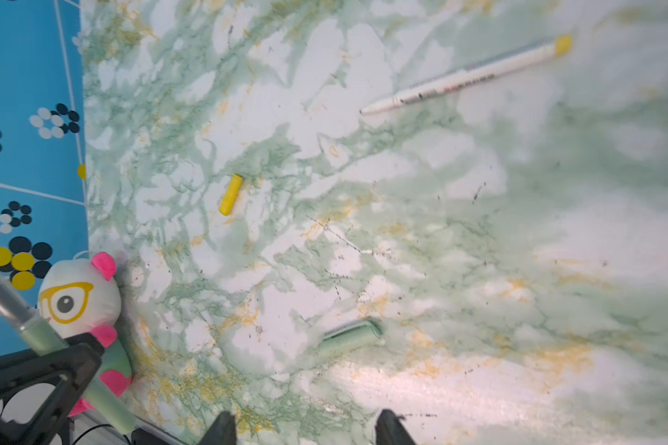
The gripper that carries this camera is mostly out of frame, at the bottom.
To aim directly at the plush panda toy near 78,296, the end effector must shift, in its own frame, down.
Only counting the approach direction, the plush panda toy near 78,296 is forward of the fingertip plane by 0.26 m.
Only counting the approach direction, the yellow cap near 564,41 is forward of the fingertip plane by 0.15 m.
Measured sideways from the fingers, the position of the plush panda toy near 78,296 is 0.28 m to the left.
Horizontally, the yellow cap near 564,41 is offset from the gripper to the right.
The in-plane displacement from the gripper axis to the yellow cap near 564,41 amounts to 0.16 m to the right and 0.11 m up.
